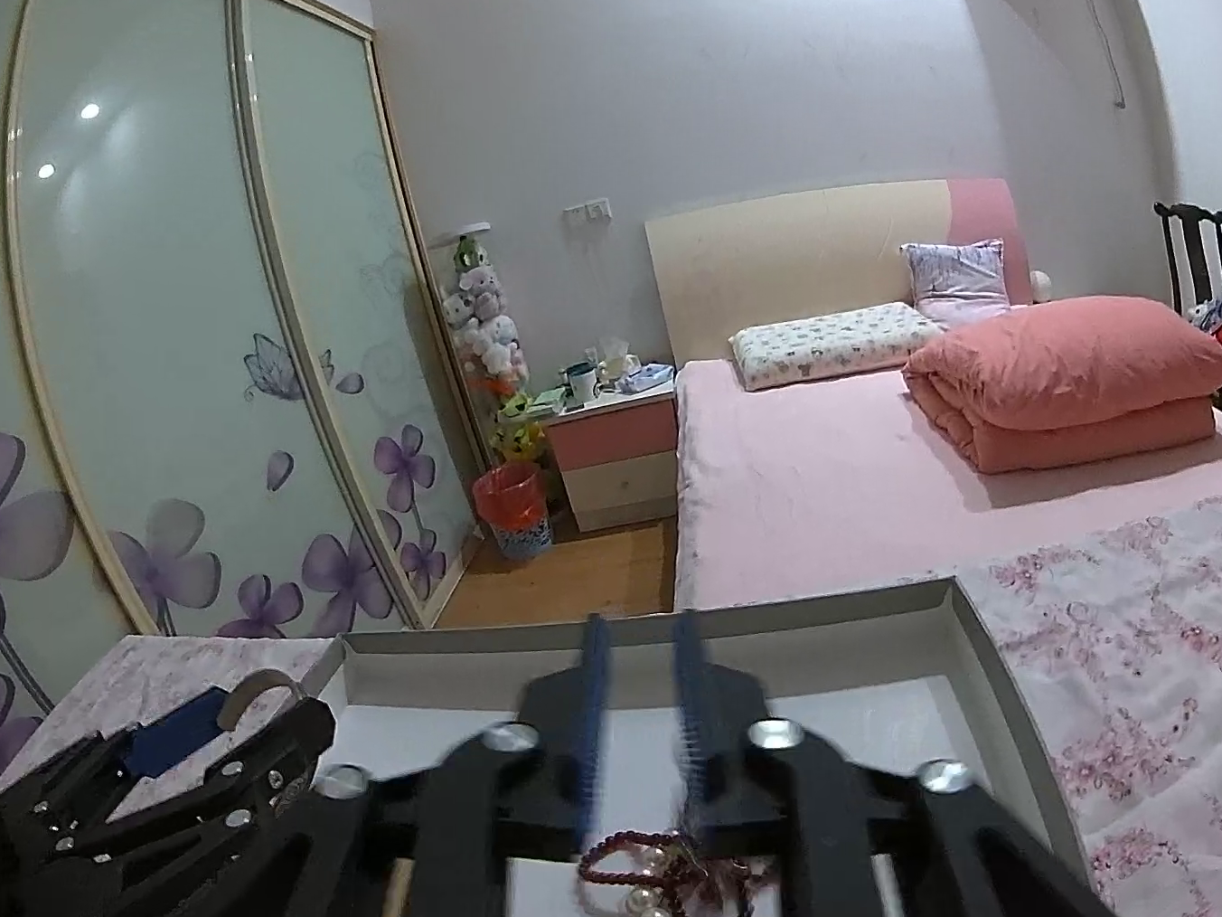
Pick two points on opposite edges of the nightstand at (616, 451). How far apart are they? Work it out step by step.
Physical size ≈ 45.8 cm
Edge pixels: (606, 393), (630, 522)
Size in the image = sqrt((630 - 606)^2 + (522 - 393)^2) = 131 px
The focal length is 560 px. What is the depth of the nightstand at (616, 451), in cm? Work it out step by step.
Depth = focal length * physical size / size in the image = 560 * 45.8 / 131 = 195.8 cm
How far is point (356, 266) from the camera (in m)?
1.545
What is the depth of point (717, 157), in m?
1.751
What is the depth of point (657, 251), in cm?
186.4
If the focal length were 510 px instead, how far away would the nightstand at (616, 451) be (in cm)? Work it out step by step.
Depth = focal length * physical size / size in the image = 510 * 45.8 / 131 = 178.3 cm
